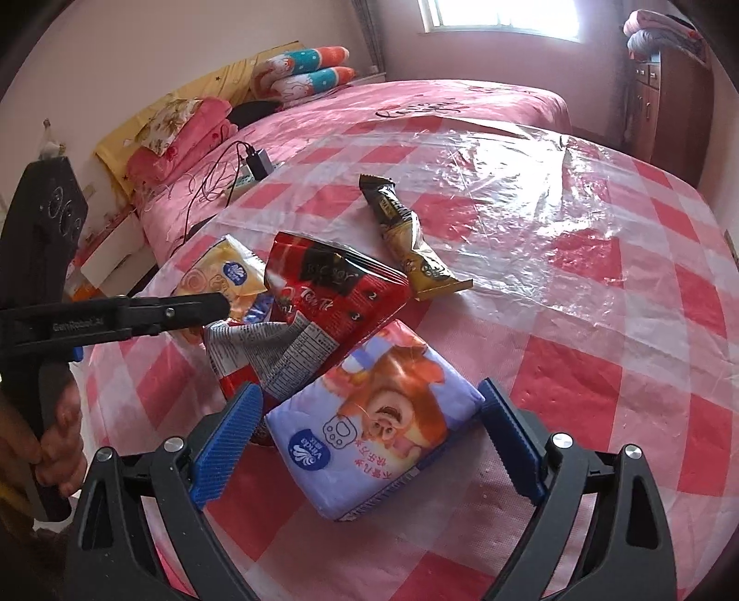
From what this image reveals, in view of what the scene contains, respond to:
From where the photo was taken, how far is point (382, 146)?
1.079ft

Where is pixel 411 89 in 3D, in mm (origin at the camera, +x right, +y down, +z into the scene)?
(191, -1062, 1094)

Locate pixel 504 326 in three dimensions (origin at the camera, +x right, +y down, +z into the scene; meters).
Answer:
(0.067, 0.010, 0.134)

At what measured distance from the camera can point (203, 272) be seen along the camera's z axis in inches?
6.14

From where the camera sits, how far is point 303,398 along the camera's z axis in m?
0.102

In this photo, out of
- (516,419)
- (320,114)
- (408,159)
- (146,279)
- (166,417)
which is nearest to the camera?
(516,419)

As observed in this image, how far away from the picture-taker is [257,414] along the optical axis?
10.2 cm

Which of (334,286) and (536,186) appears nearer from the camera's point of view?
(334,286)

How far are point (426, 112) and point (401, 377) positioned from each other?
0.875 m

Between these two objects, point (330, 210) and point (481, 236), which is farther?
point (330, 210)

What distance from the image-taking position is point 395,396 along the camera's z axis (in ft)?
0.322

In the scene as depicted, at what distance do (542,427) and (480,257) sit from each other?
11.8 cm

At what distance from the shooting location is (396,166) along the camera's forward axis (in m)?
0.278

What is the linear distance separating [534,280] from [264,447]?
0.173 metres

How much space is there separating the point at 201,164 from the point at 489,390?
1.564 m

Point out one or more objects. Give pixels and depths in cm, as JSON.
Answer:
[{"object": "crumpled red foil snack bag", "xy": [337, 296], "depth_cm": 13.0}, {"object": "cartoon monkey", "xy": [379, 416], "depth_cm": 9.5}]

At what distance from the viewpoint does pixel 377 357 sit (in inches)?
4.23

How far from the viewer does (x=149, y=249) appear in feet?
4.533
